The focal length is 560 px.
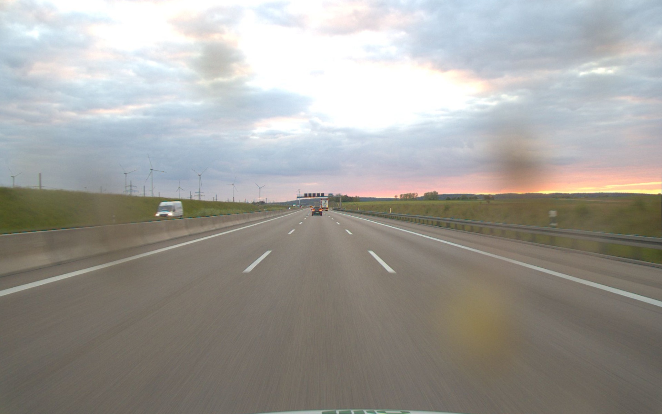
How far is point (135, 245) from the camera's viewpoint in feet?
63.6

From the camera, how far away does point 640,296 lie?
9.79 metres

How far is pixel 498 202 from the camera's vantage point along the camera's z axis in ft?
133

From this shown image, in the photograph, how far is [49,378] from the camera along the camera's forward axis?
485 centimetres

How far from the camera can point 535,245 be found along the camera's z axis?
22.7m

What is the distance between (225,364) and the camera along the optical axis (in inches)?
214

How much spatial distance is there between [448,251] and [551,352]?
13351mm

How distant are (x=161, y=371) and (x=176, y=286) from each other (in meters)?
5.52

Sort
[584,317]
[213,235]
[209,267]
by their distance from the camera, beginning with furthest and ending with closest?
[213,235] > [209,267] > [584,317]

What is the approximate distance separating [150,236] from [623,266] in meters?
16.2

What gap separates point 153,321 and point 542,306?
5.82m

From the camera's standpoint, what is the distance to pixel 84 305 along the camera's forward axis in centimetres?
839

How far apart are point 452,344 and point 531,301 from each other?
347 cm

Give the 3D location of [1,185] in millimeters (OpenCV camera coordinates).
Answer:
(-36090, -1905, 60016)

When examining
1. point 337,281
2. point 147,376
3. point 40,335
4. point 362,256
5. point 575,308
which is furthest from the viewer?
point 362,256

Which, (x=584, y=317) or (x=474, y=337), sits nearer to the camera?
(x=474, y=337)

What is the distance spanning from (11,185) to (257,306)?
207 feet

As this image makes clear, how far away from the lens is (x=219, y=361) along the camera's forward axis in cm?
547

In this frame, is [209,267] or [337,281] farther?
[209,267]

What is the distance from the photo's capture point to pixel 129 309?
26.5ft

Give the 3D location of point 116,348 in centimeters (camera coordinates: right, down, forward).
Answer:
(-233, 146, 589)

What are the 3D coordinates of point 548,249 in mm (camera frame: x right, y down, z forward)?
(7752, 1606, 20324)
